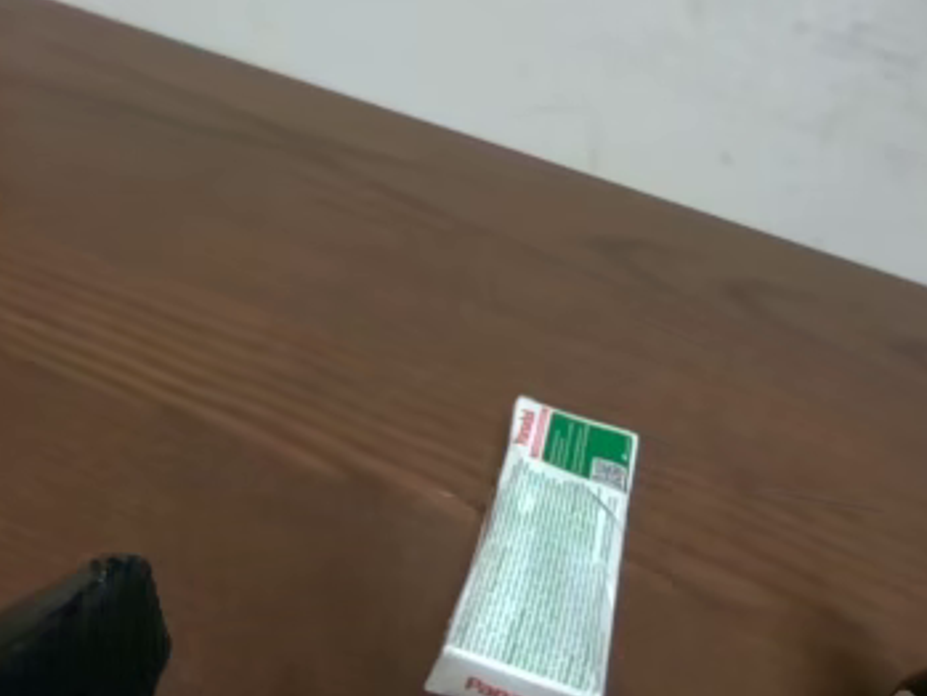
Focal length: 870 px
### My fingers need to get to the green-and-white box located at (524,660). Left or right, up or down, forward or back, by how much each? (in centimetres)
left by 0.8cm, down by 13.5cm, forward by 10.6cm

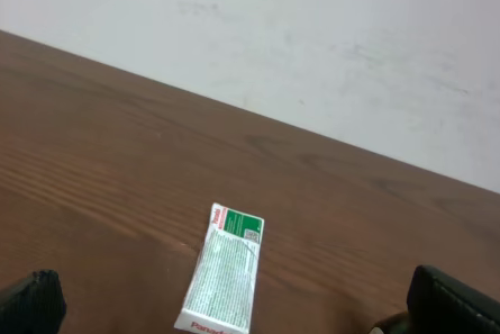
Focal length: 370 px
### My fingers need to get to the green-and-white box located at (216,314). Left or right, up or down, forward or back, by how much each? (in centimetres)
left by 0.8cm, down by 13.6cm, forward by 10.7cm

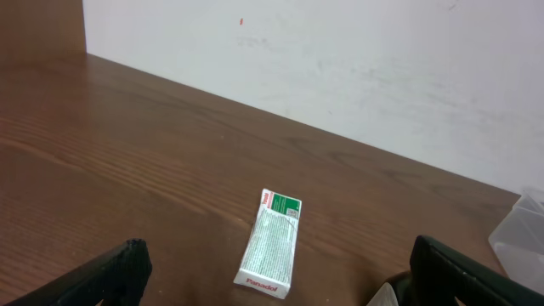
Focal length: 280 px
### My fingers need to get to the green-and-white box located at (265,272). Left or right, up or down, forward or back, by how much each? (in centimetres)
left by 0.8cm, down by 13.6cm, forward by 10.8cm

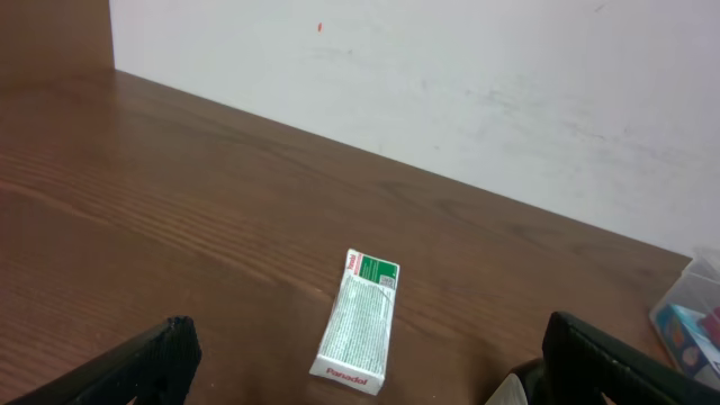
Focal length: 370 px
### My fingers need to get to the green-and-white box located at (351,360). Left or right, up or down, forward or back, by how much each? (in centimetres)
left by 0.8cm, down by 13.5cm, forward by 10.6cm

